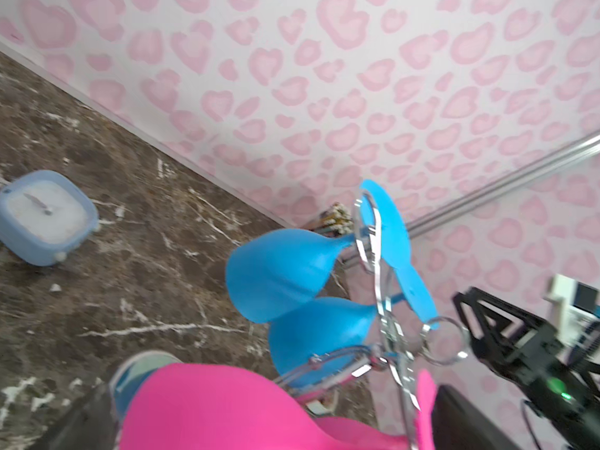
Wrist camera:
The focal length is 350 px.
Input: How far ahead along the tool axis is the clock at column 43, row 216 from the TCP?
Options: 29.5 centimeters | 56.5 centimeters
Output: 29.5 centimeters
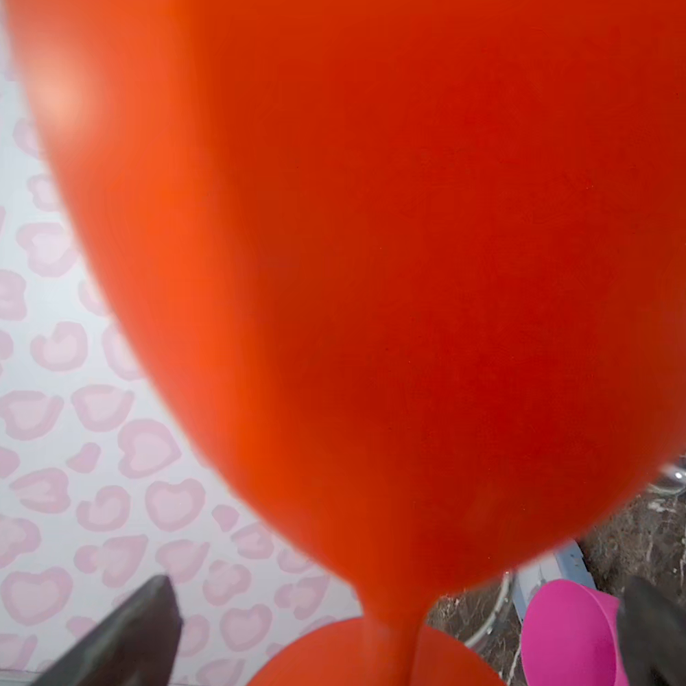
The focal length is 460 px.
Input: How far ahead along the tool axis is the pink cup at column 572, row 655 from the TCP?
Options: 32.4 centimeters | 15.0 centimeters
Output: 15.0 centimeters
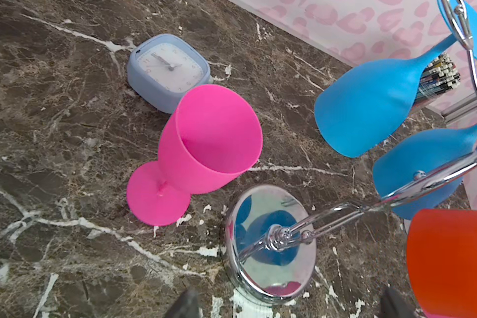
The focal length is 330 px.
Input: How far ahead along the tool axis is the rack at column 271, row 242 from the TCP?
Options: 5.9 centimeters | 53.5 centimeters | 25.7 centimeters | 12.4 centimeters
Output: 25.7 centimeters
